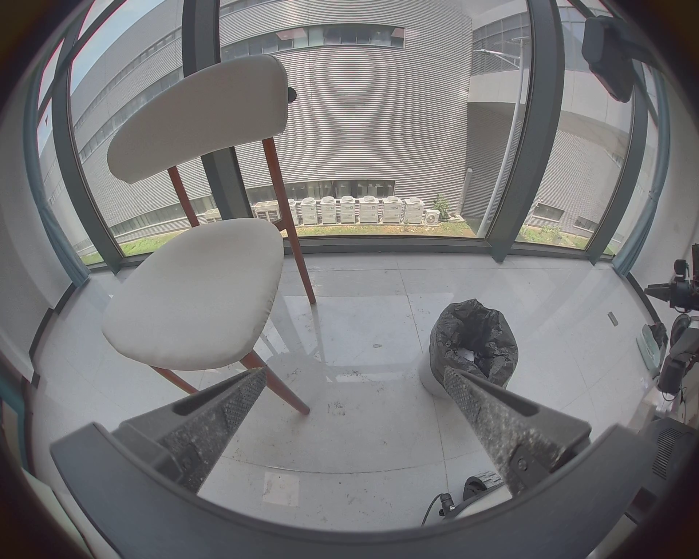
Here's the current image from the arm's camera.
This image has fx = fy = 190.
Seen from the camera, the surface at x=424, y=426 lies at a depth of 17.8 in.
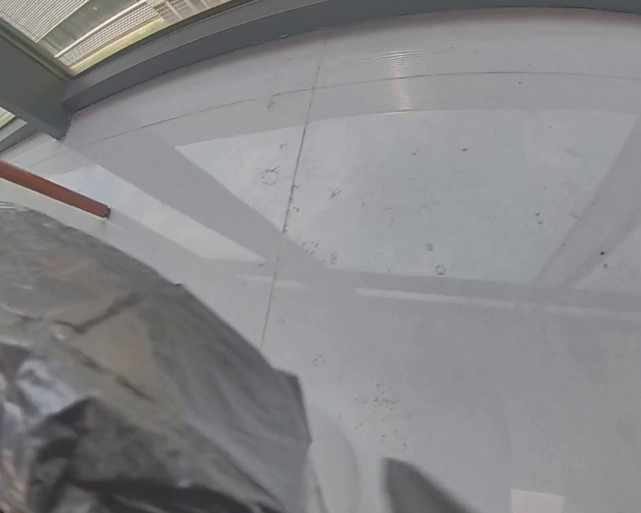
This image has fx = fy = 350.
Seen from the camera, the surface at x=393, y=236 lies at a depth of 15.5 in.
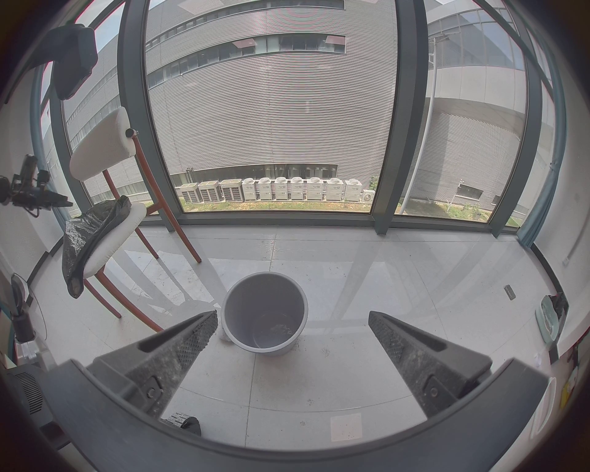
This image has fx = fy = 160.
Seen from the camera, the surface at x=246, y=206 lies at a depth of 43.3 in.
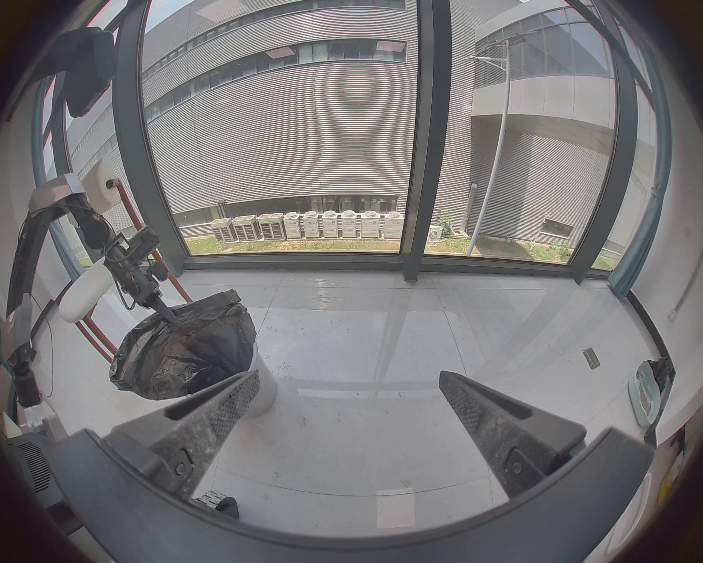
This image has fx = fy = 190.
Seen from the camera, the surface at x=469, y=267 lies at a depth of 41.0 in.
